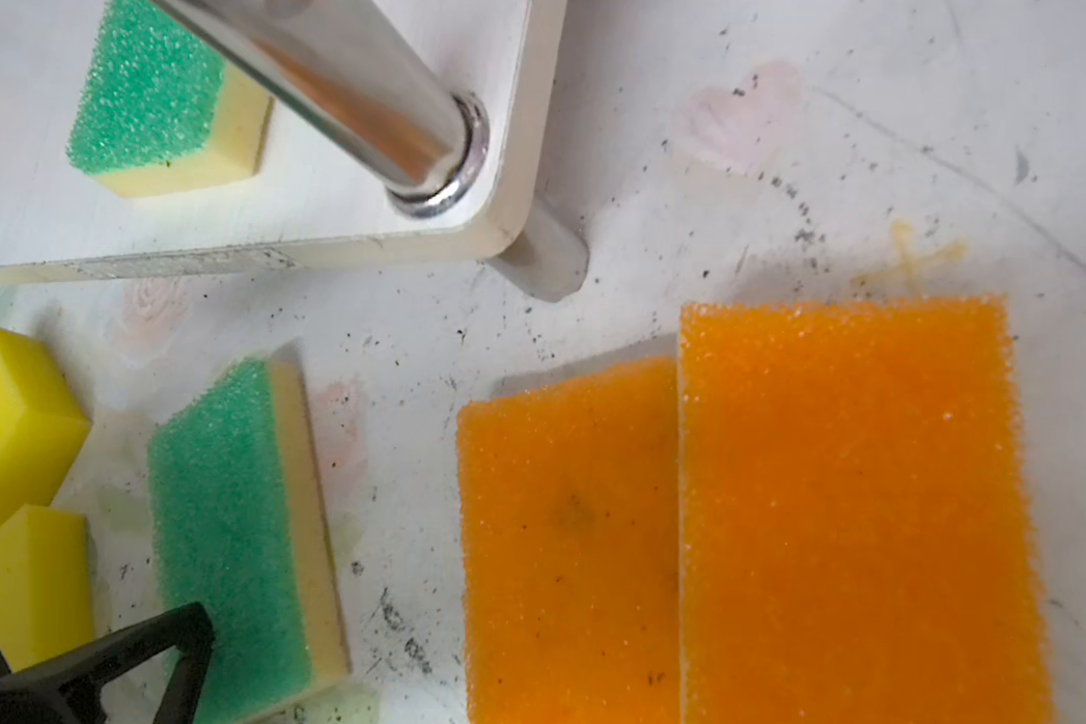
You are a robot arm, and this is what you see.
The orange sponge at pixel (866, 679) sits 5 inches from the camera.
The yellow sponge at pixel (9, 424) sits 13 inches from the camera.
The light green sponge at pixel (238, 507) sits 10 inches from the camera.
